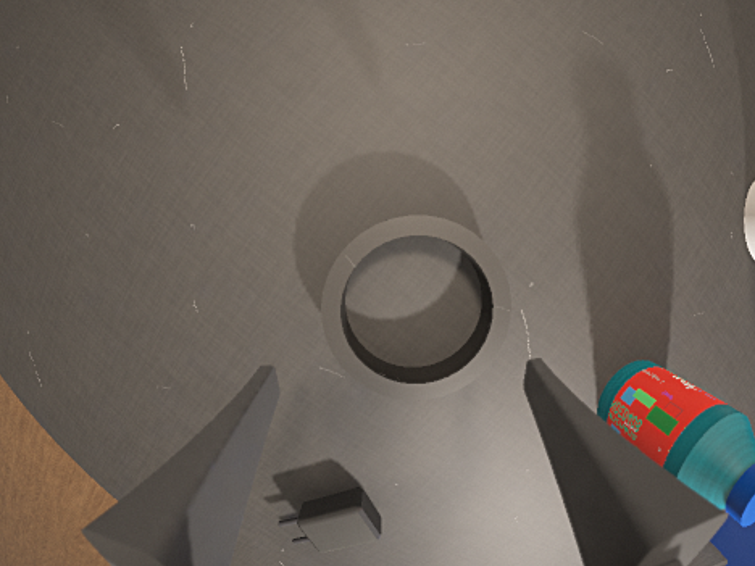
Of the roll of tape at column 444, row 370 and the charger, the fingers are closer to the roll of tape.
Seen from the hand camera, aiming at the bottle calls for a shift down.
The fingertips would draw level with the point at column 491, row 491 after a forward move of 5.8 centimeters.
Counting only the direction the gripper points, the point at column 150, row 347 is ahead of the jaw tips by 7.5 centimeters.
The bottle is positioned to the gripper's right.
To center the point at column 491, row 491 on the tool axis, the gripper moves 6.3 centimeters right and 14.2 centimeters down.
